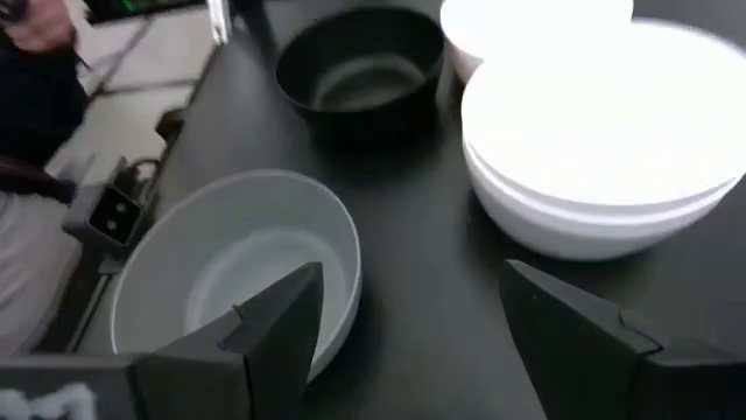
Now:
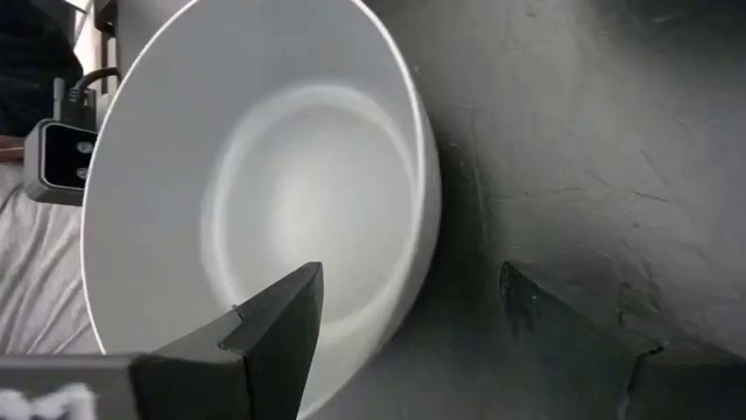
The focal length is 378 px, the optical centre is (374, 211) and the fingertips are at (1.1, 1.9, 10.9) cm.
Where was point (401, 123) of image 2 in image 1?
[344, 260]
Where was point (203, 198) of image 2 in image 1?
[196, 278]
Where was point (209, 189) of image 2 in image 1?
[202, 274]
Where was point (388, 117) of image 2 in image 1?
[337, 257]
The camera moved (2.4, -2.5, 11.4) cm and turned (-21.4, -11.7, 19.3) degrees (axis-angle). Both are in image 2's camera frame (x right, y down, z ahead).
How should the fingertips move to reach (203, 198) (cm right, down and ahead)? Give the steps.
Same point in image 1: (196, 278)
Lens distortion: small
Corrected for the turn = (196, 278) rotated by (21.4, 11.7, -19.3) degrees = (291, 176)
Parallax in x = 291 - 203 = 88 px
Pixels from centre = 291 - 374 = -83 px
Depth = (focal length * move right - pixels from centre * move ahead) / parallax = (378 * 2.4 - (-83) * 11.4) / 88 = (907.2 - (-946.2)) / 88 = 1853.4 / 88 = 21.1 cm
Right of the camera = (x - centre x) * depth / focal length = (203 - 374) * 21.1 / 378 = -9.5 cm
Down from the camera = (y - centre y) * depth / focal length = (198 - 211) * 21.1 / 378 = -0.7 cm
From the fingertips = (right, down, depth) - fingertips = (-9.5, -0.7, 21.1) - (1.1, 1.9, 10.9) = (-10.6, -2.6, 10.2) cm
Between the fingers? no
